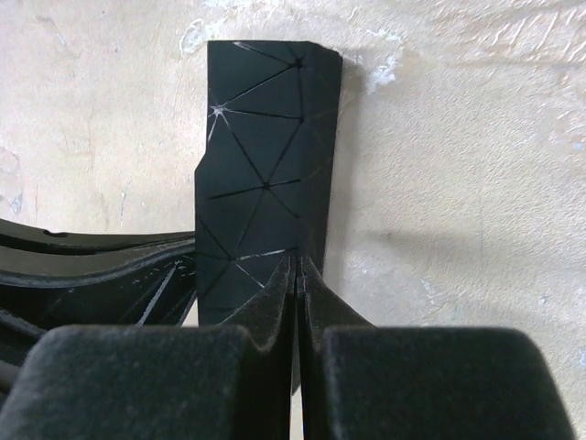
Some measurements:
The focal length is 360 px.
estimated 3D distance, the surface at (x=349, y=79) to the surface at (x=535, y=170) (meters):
0.084
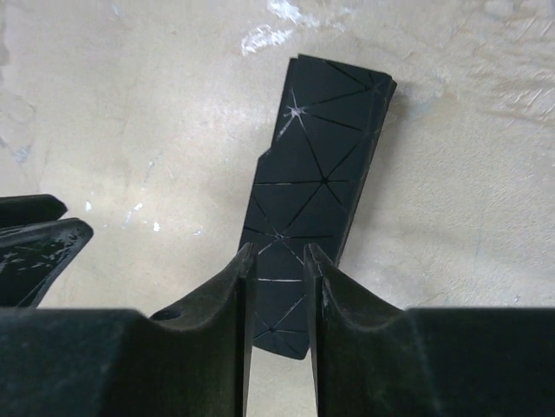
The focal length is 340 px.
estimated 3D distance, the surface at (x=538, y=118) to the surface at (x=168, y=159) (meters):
0.222
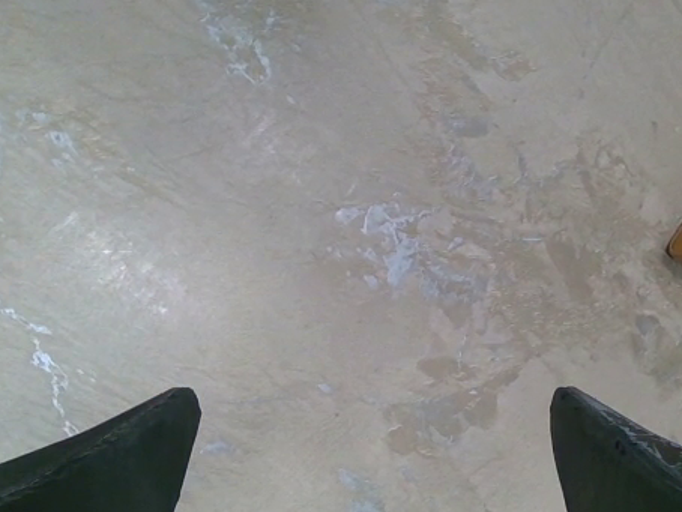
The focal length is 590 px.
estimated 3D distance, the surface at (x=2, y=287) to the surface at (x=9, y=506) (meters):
0.186
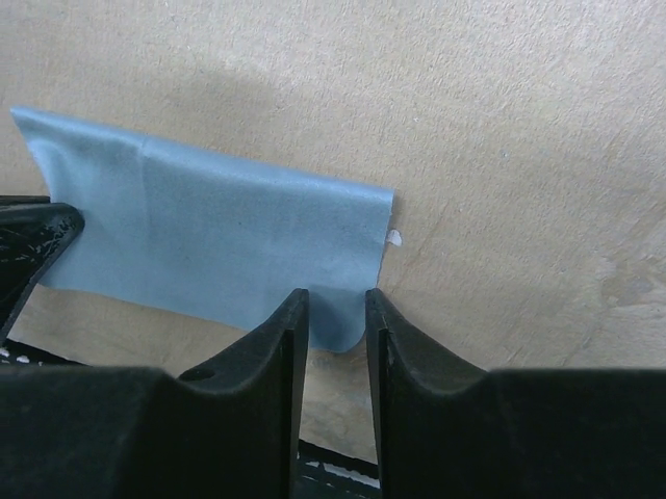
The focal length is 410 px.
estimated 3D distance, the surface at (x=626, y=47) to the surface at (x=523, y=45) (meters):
0.029
